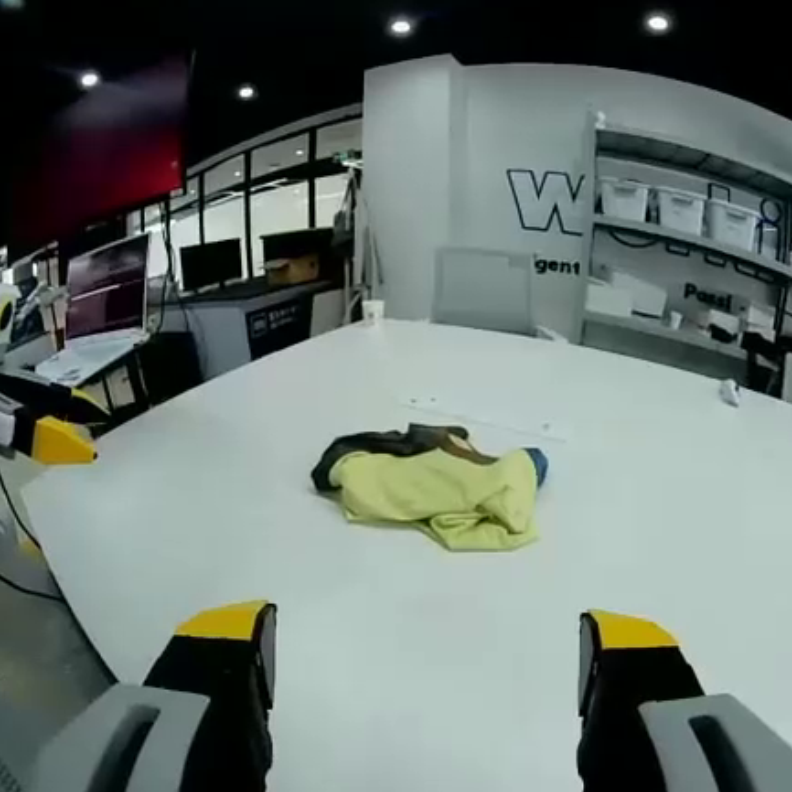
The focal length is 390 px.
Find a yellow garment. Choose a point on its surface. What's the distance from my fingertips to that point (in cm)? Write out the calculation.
Where the fingertips would meet: at (443, 589), depth ≈ 12.8 cm
Yellow garment: at (476, 507), depth ≈ 38.5 cm
Forward = object depth - fingertip depth = 38.5 - 12.8 = 25.7 cm
Right of the fingertips ≈ 5.5 cm
Down from the fingertips ≈ 2.1 cm
Total distance = √(forward² + right² + down²) = √(25.7² + 5.5² + 2.1²) = 26.4 cm
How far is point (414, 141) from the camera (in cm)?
219.6
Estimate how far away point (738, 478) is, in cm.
44.5
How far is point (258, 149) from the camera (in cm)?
328.0
